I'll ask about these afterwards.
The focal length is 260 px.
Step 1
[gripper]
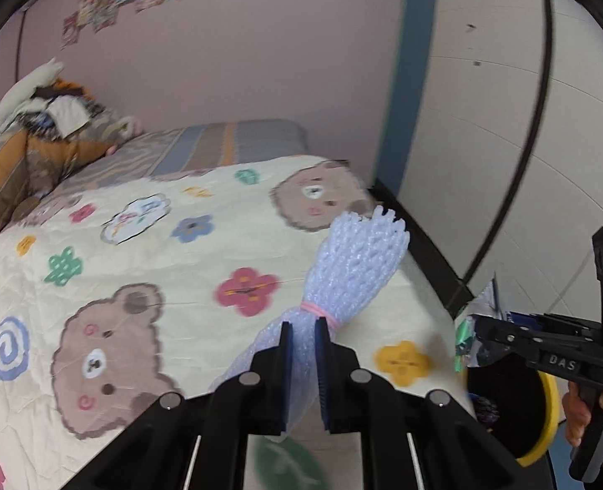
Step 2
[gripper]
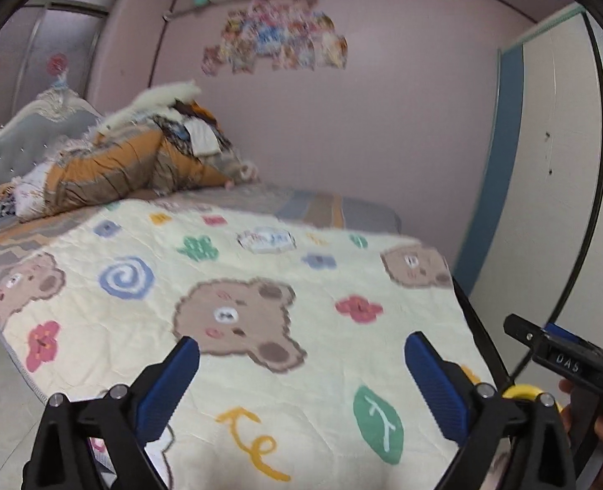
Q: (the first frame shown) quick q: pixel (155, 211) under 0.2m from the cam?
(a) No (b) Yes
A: a
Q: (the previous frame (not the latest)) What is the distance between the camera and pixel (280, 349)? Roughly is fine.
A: 0.1m.
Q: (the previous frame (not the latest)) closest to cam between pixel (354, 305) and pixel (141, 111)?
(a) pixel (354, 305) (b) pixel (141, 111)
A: a
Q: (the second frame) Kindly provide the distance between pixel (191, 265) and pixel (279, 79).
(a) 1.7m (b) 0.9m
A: a
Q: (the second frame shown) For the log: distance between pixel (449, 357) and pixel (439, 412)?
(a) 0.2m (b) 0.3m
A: b
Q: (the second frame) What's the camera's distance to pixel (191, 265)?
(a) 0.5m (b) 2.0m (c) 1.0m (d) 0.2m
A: a
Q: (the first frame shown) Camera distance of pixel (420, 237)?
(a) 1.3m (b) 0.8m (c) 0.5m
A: a
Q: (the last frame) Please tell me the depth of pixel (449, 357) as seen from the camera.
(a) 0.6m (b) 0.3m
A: b
